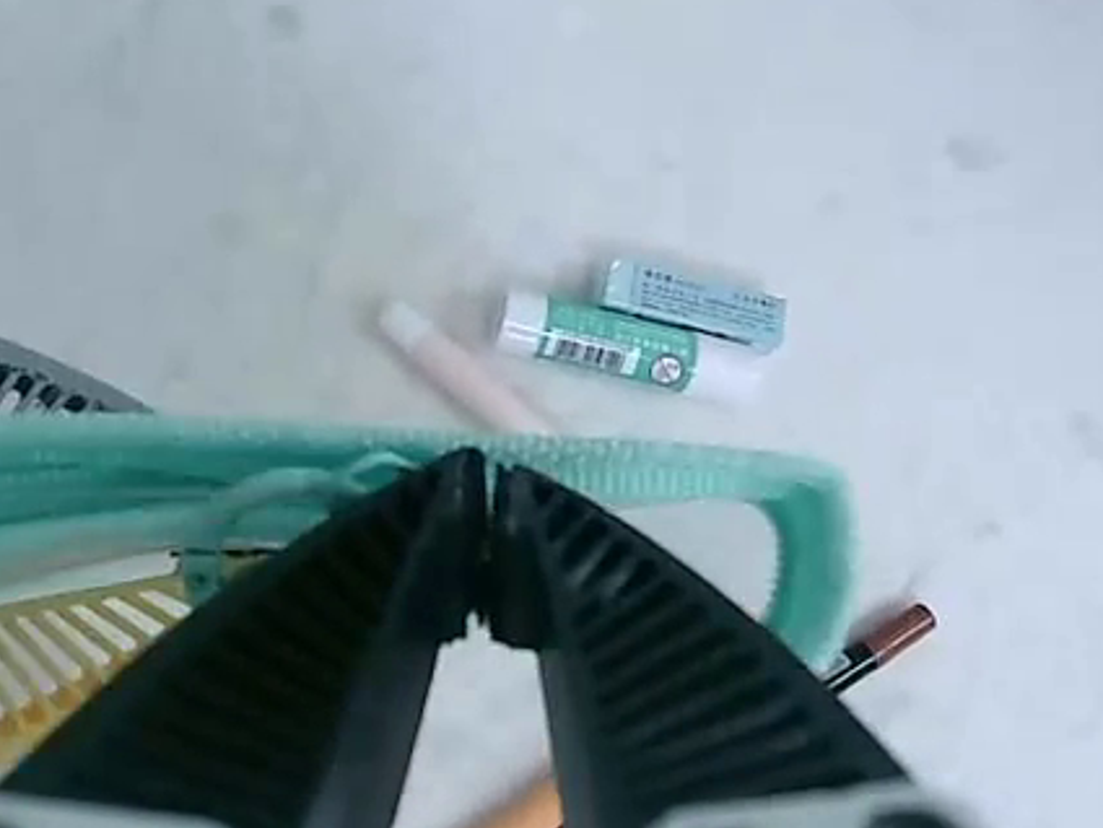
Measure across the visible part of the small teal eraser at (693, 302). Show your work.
Actual size ≈ 5.8 cm
Edge pixels: (606, 277), (783, 328)
Size in pixels = √((783 - 606)² + (328 - 277)²) = 184 px
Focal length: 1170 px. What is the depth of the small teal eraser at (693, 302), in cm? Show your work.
Distance = focal length · actual size / size in pixels = 1170 · 5.8 / 184 = 36.9 cm
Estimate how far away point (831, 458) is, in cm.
36.5
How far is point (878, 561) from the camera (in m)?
0.361
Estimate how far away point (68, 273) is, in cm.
32.4
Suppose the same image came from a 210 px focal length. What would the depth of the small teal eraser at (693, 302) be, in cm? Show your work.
Distance = focal length · actual size / size in pixels = 210 · 5.8 / 184 = 6.6 cm
